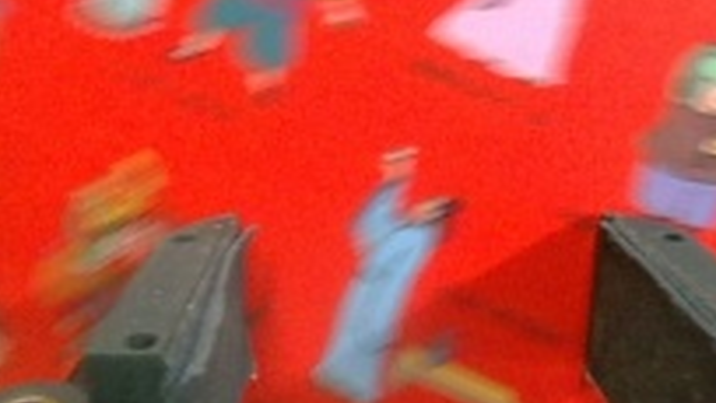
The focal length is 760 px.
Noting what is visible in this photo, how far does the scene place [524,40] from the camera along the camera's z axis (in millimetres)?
127

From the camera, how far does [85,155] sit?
0.098 meters

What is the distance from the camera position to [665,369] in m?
0.083

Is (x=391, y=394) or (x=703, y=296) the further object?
(x=391, y=394)

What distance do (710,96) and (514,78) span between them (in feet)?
0.103

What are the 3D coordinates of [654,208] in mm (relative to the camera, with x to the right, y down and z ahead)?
(42, 1, 109)

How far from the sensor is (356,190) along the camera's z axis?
0.117 meters

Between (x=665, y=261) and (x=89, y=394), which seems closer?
(x=89, y=394)

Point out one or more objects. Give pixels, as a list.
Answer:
- cover (307, 15)

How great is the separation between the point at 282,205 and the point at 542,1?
5.4 centimetres

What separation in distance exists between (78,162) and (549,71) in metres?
0.069

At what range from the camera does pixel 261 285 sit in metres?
0.109

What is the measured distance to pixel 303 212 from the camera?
0.118m

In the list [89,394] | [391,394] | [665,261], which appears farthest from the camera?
[391,394]

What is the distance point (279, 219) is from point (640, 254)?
0.054 metres

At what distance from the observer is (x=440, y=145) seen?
116mm

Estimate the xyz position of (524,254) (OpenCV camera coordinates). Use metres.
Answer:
(0.023, 0.007, 0.107)

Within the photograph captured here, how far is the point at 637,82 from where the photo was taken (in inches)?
4.69
